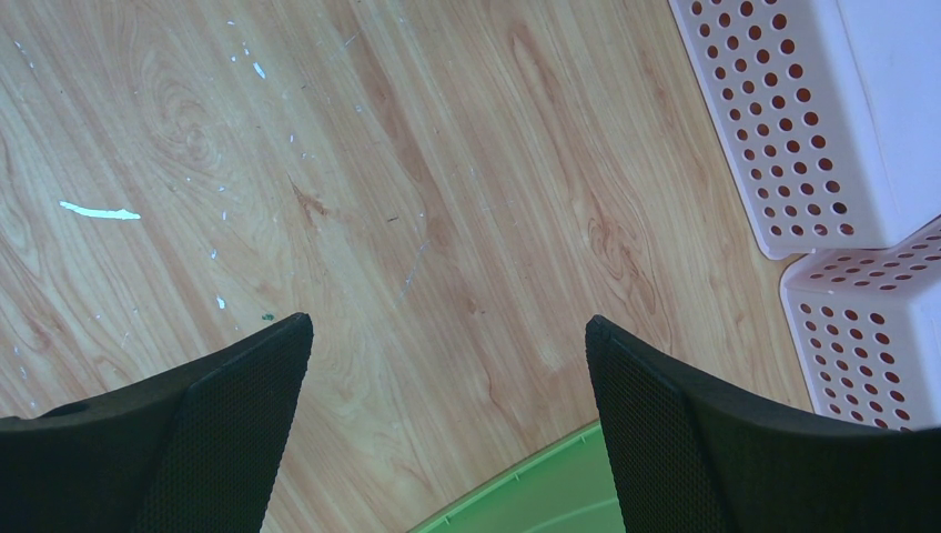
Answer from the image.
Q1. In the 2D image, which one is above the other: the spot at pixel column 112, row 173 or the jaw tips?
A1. The spot at pixel column 112, row 173.

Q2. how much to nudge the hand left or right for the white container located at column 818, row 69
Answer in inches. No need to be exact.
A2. 8 right

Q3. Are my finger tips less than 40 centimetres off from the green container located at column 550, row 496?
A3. Yes.

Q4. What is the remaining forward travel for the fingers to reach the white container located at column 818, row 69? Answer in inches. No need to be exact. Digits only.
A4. 7

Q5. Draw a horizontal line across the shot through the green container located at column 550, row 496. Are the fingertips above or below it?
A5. Above.

